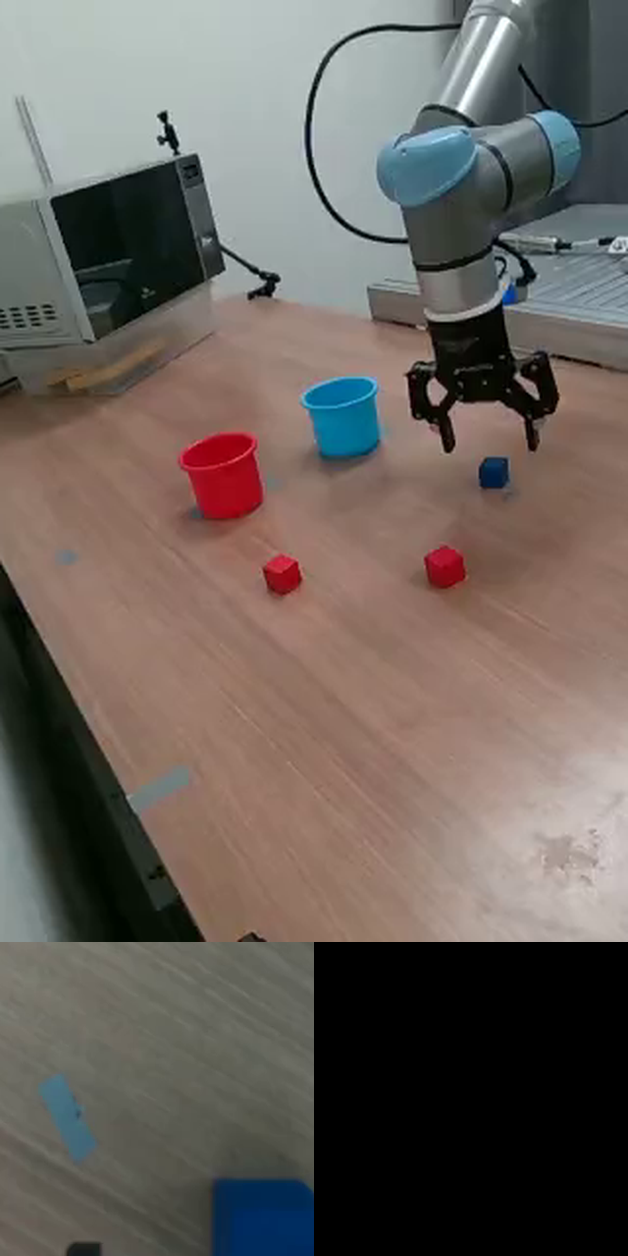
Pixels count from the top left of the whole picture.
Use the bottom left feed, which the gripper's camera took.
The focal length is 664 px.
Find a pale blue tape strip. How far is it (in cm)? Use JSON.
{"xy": [65, 1116], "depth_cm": 18.4}
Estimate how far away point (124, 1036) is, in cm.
18.3
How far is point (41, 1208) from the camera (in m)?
0.18
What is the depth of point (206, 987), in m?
0.18
